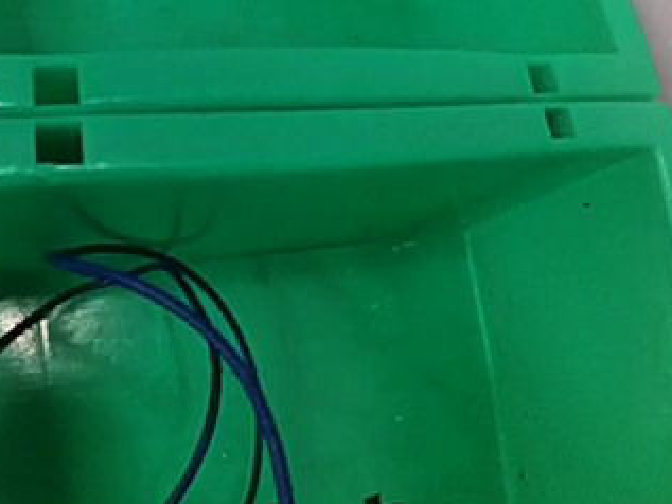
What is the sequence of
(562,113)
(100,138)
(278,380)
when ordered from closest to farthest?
(100,138), (562,113), (278,380)

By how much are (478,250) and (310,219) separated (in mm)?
72

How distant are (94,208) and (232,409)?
0.259ft

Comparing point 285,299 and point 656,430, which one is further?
point 285,299

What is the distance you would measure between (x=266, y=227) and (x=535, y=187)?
0.202ft

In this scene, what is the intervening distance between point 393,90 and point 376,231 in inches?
2.55

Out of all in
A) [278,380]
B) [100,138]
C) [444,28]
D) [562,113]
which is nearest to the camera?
[100,138]

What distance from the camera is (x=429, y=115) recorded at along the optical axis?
12.0 centimetres

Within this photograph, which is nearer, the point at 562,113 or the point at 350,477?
the point at 562,113

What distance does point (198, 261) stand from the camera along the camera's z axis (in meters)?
0.174

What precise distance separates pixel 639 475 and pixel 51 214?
13.4 centimetres

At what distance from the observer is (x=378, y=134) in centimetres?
11.6

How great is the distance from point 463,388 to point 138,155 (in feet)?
0.423

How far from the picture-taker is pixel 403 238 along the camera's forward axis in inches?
7.62

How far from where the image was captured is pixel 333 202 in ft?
0.449

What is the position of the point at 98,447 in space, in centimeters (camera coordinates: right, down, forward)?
(-5.5, 4.7, 16.2)

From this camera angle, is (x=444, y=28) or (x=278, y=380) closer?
(x=278, y=380)

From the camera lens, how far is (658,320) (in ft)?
0.470

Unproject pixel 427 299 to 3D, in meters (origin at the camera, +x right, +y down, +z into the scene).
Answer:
(0.025, 0.013, 0.200)

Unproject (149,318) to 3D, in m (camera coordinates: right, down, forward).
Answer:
(-0.045, 0.017, 0.172)

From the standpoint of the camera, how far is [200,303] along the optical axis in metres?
0.175

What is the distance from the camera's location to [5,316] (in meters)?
0.158

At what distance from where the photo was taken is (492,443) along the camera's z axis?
0.199m
